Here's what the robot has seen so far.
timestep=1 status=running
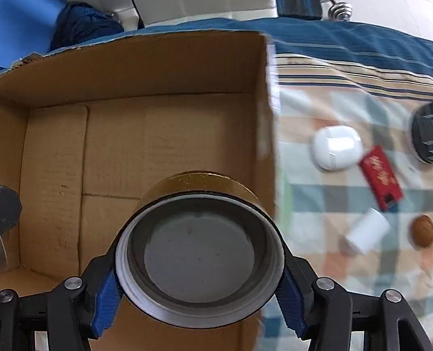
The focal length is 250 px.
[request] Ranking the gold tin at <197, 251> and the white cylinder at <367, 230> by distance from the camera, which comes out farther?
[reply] The white cylinder.
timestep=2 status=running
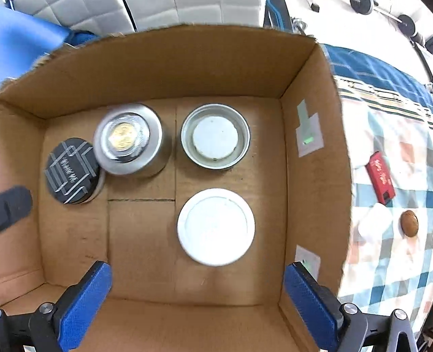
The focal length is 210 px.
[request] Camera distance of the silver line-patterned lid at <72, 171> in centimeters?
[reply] 18.1 centimetres.
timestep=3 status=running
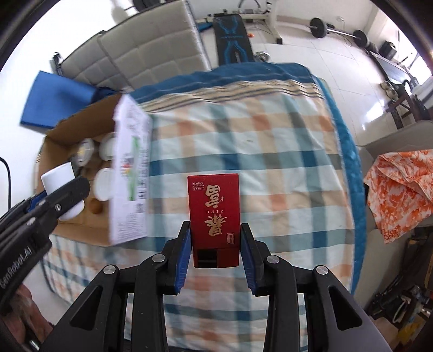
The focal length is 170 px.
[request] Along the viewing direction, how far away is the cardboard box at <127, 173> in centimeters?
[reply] 24.4 centimetres.
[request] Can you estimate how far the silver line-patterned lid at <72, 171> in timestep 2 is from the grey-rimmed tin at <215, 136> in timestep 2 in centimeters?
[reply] 15.1 centimetres.
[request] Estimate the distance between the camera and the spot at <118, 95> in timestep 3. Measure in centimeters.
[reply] 21.1 centimetres.
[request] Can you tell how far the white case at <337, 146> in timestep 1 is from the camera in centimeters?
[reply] 23.5 centimetres.
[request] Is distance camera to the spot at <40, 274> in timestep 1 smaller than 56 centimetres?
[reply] Yes.
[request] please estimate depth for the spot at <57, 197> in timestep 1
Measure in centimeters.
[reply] 26.7 centimetres.
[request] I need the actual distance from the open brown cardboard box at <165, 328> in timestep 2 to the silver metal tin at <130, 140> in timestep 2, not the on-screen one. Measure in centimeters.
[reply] 17.5 centimetres.
